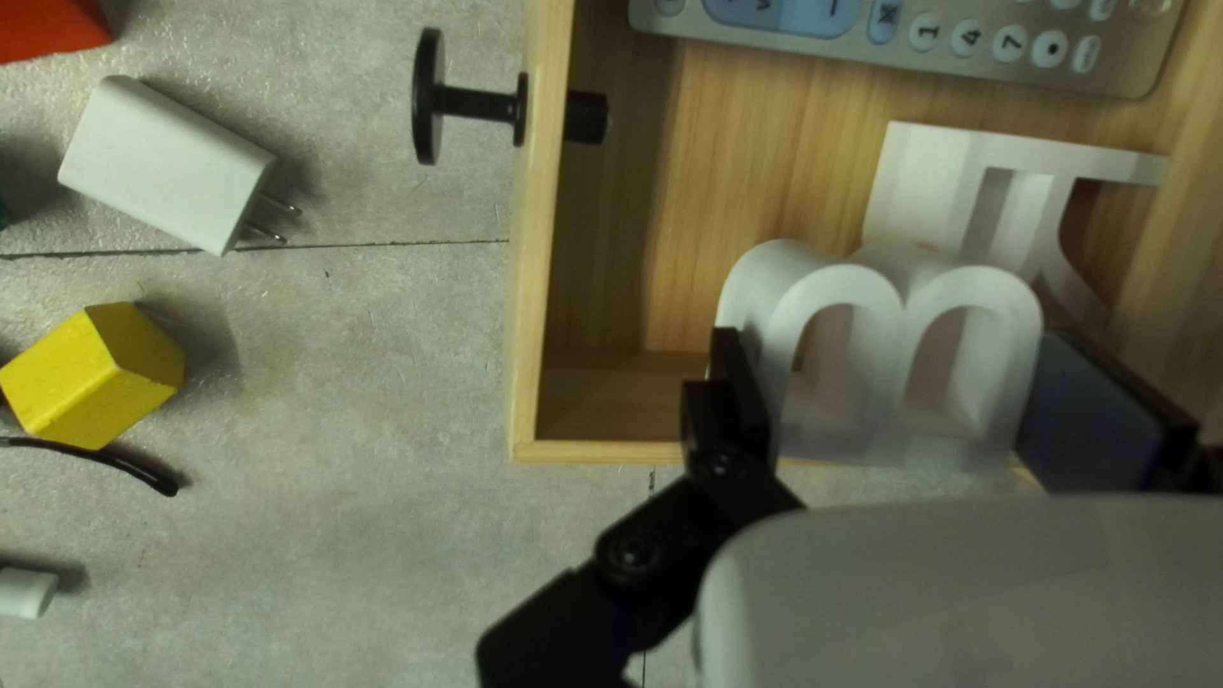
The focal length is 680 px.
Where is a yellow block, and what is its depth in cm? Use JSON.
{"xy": [95, 373], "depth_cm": 23.3}
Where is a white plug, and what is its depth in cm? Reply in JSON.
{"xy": [159, 163], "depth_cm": 22.6}
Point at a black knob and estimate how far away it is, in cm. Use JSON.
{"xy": [439, 99], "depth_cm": 15.3}
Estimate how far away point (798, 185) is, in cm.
21.4
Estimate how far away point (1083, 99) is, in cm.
21.4
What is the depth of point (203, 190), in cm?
23.2
